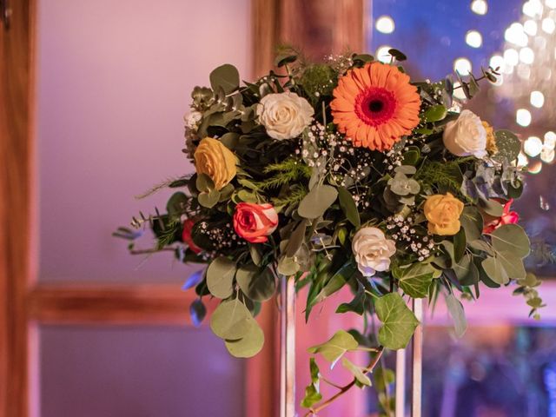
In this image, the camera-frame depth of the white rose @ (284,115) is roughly 35.6 in.
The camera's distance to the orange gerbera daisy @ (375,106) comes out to 36.2 in.
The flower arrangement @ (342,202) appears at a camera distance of 36.0 in.
